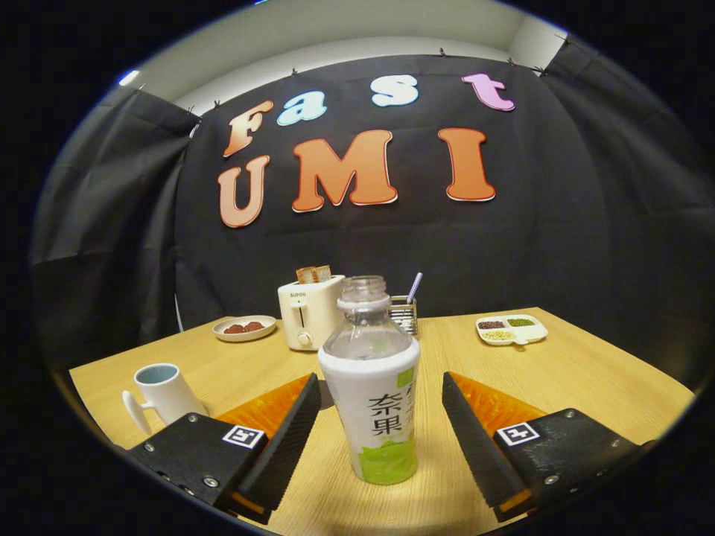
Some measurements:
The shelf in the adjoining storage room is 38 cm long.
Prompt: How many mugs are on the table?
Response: There is one mug on the table.

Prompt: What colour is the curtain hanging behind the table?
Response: The curtain behind the table is black.

Prompt: How far off is the cream toaster at column 307, row 313 from whoever took this picture (millimeters)? Digits only.
Response: 432

Prompt: Say the depth of the divided tray at column 511, row 329. I need it in millimeters. Digits only.
Response: 406

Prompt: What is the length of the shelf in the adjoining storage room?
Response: The shelf in the adjoining storage room is 38 cm long.

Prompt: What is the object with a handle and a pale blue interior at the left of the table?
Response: The object is a mug.

